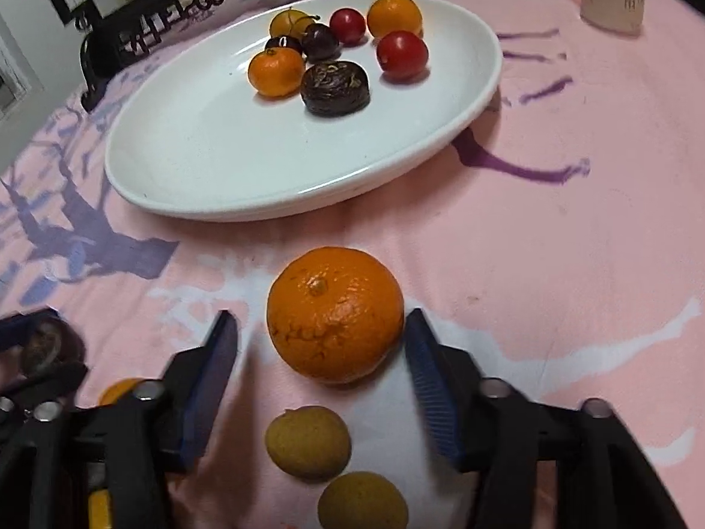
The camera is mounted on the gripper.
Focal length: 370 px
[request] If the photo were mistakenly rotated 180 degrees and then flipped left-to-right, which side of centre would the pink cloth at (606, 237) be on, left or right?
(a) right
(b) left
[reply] a
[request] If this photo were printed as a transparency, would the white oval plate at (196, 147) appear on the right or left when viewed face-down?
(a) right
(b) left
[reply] a
